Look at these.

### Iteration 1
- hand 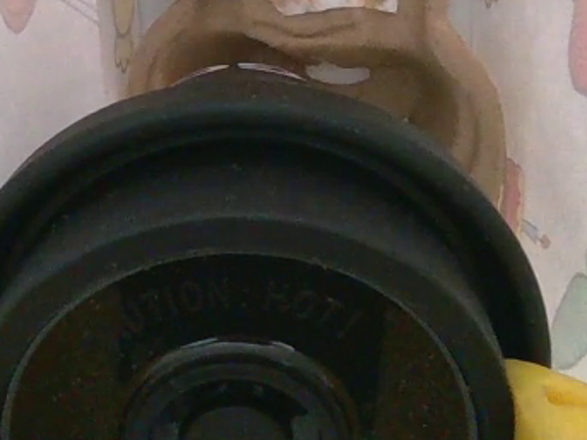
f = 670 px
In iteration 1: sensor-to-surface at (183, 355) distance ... 8 cm

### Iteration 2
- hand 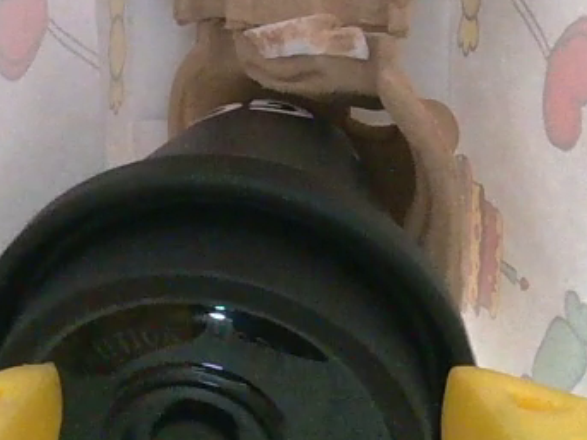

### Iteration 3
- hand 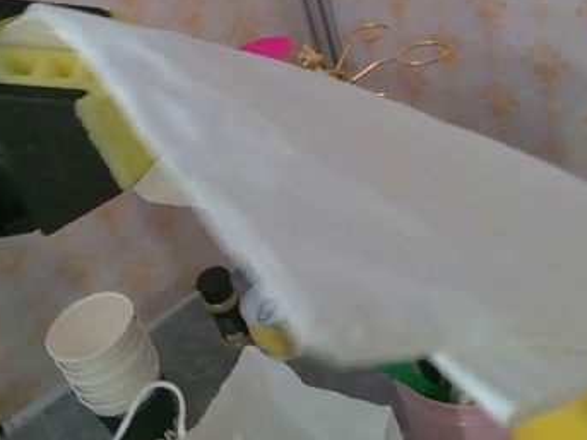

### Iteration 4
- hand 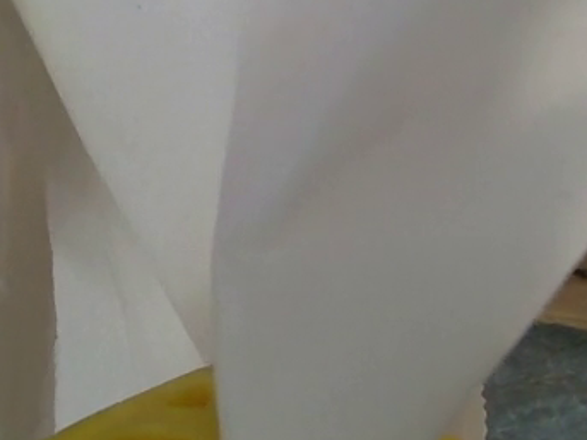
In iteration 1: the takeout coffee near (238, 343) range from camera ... 8 cm
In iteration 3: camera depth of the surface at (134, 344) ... 65 cm
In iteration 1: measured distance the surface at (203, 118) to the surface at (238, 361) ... 3 cm
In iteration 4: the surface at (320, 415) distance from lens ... 7 cm
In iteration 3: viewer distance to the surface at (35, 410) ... 86 cm
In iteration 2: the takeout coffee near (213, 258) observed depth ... 9 cm
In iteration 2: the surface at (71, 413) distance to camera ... 9 cm
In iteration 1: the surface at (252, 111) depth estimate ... 8 cm
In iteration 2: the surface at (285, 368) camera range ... 9 cm
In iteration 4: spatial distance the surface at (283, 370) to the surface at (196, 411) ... 2 cm
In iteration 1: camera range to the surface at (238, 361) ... 8 cm
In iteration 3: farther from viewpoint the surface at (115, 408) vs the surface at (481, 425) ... the surface at (115, 408)
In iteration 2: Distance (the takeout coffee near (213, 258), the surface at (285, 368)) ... 2 cm
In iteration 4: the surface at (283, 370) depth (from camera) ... 7 cm
